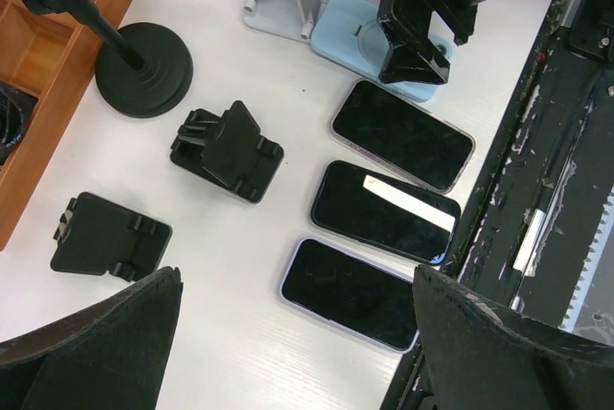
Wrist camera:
the phone at (382, 125) longest dimension: 14.7 centimeters
width (the phone at (382, 125)): 7.2 centimeters
the phone at (382, 125) camera depth: 43.6 centimeters
camera range to the holder at (221, 150): 35.9 centimeters
range the holder at (221, 150) to the phone at (382, 125): 18.3 centimeters
the small white folding stand distance from lens: 44.9 centimeters
